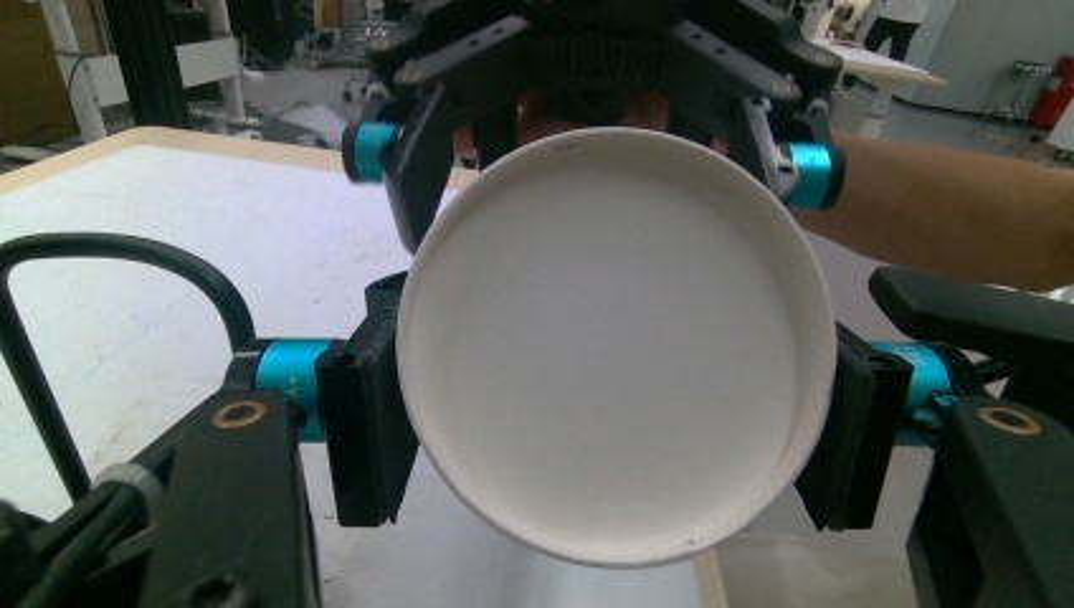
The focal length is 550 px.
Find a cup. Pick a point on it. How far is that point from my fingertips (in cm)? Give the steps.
Where the fingertips would meet: at (584, 340), depth ≈ 11.4 cm
Cup: at (614, 343), depth ≈ 7.0 cm
Ahead = object depth - fingertip depth = 7.0 - 11.4 = -4.4 cm
Right of the fingertips ≈ 0.0 cm
Down from the fingertips ≈ -0.2 cm
Distance = sqrt(ahead^2 + right^2 + down^2) = sqrt((-4.4)^2 + 0.0^2 + (-0.2)^2) = 4.4 cm
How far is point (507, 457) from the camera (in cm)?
6.8
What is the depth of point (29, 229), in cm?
38.7
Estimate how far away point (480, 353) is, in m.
0.070
